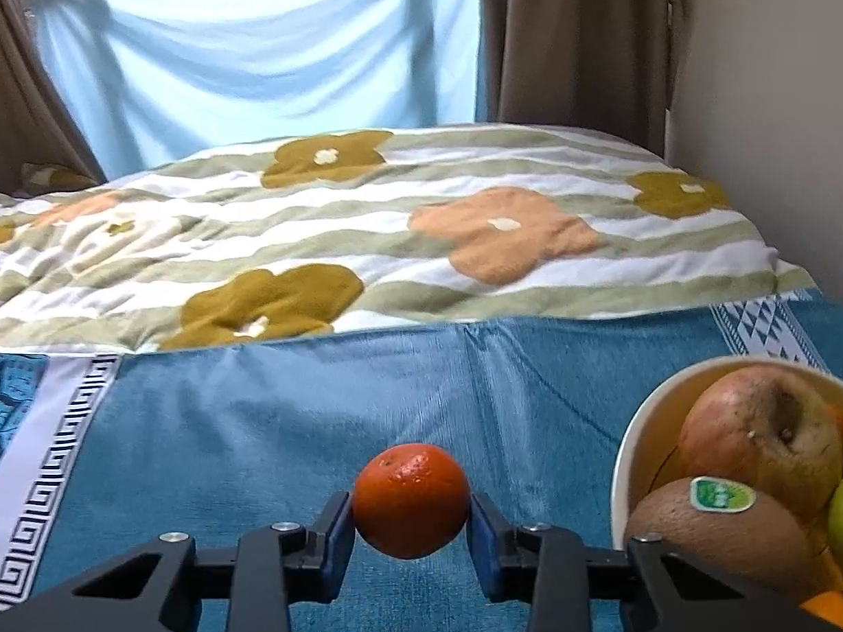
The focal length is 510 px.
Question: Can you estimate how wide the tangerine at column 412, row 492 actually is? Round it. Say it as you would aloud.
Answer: Three centimetres

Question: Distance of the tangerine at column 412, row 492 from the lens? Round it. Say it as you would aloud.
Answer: Twelve centimetres

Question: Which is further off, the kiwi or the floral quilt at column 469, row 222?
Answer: The floral quilt

